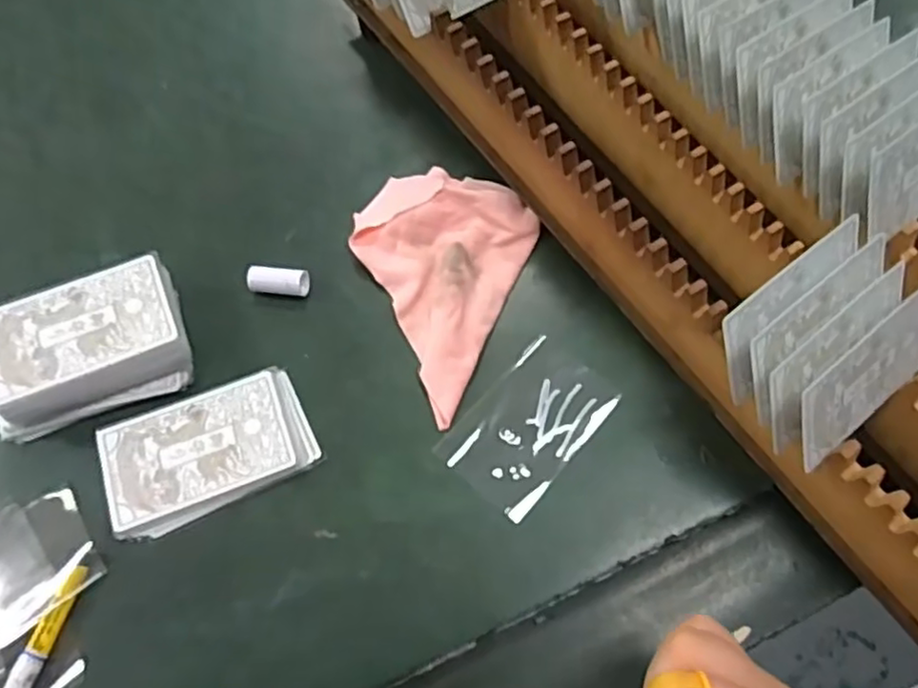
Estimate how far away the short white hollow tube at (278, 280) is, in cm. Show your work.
Edge pixels: (245, 278), (310, 285)
True size ~ 3.6 cm
Size in pixels = sqrt((310 - 245)**2 + (285 - 278)**2) = 65 px
Focal length ~ 670 px
Distance from the camera = focal length * true size / size in pixels = 670 * 3.6 / 65 = 37.1 cm
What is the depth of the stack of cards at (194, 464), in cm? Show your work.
Edge pixels: (104, 496), (309, 422)
True size ~ 10.7 cm
Size in pixels = sqrt((309 - 104)**2 + (496 - 422)**2) = 218 px
Distance from the camera = focal length * true size / size in pixels = 670 * 10.7 / 218 = 32.9 cm
